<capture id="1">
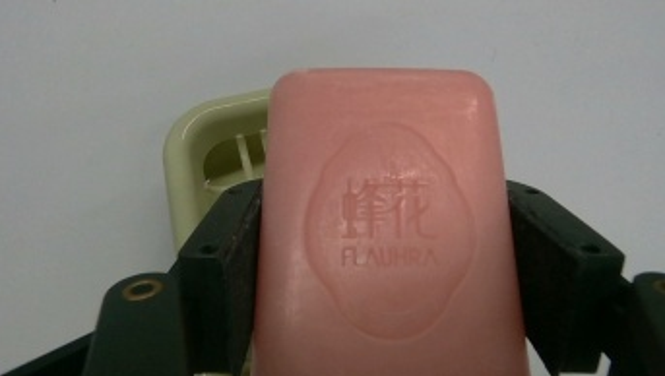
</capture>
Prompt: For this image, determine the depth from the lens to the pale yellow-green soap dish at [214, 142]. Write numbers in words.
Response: Fifteen centimetres.

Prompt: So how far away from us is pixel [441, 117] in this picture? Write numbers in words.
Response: Nine centimetres.

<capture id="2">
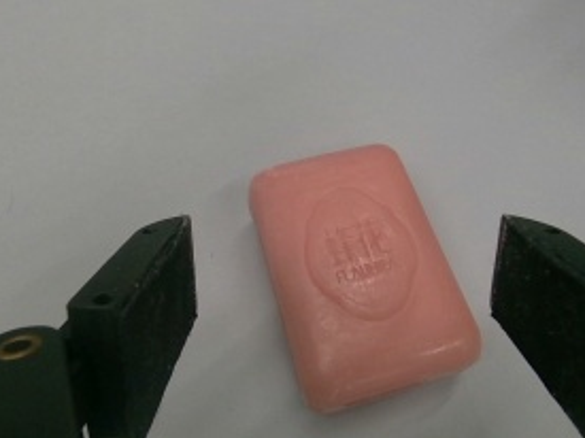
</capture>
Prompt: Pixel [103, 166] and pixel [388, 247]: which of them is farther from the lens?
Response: Pixel [103, 166].

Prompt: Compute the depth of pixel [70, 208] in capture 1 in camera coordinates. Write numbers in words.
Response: Sixteen centimetres.

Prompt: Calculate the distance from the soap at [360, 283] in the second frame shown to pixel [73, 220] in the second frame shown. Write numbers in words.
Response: Eleven centimetres.

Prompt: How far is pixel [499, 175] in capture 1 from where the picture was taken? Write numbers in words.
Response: Nine centimetres.

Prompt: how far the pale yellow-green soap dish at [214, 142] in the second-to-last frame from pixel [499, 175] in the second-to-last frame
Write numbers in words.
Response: Ten centimetres.

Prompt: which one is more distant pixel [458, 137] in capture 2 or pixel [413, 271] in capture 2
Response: Pixel [458, 137] in capture 2.

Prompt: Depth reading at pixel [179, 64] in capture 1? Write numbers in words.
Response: Nineteen centimetres.

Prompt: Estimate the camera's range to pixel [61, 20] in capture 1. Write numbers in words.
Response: Twenty centimetres.

